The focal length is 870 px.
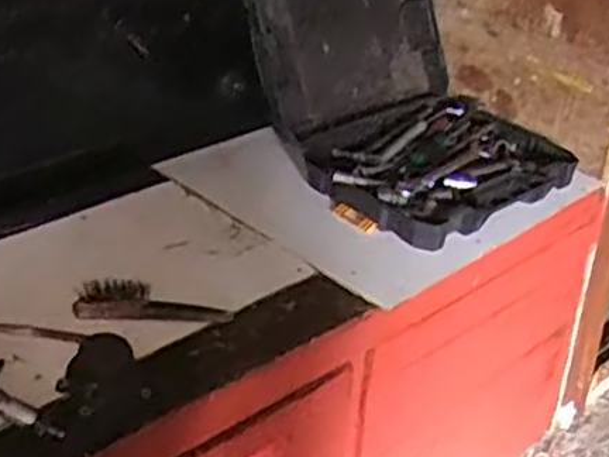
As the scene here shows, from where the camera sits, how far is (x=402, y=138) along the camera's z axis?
1529mm

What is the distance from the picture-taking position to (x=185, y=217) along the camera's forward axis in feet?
4.717

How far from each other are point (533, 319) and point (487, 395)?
0.640 ft

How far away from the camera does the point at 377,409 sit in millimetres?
1648

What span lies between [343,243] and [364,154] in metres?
0.185

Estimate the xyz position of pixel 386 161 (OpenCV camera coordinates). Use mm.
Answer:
(143, -116, 1507)

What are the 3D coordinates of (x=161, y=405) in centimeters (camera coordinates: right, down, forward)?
(-17.0, 21.1, 105.7)

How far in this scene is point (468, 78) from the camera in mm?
1742

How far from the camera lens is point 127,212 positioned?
144.5 cm

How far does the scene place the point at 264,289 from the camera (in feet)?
4.103

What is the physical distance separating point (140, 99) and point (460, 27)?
0.657m

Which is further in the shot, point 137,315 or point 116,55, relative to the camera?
point 116,55

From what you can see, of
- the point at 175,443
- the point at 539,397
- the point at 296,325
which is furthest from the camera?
the point at 539,397

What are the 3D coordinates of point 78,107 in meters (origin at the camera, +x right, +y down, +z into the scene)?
(-0.376, -0.201, 1.475)

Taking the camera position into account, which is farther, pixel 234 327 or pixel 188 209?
pixel 188 209

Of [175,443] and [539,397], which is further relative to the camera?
[539,397]

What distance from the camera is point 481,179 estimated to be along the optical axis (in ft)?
4.798

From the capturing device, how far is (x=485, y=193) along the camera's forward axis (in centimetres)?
143.6

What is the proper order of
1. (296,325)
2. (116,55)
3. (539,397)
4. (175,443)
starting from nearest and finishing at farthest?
1. (175,443)
2. (296,325)
3. (116,55)
4. (539,397)

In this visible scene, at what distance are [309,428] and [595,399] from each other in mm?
1020

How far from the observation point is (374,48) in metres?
1.626

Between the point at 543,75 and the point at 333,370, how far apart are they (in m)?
0.754

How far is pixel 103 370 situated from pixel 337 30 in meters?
0.811
